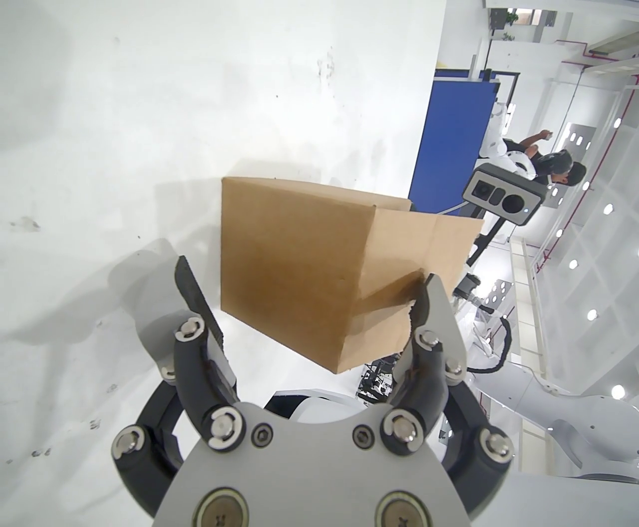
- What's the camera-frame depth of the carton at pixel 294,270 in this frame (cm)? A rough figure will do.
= 11
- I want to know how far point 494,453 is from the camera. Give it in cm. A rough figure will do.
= 6
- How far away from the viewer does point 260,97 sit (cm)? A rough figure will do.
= 12
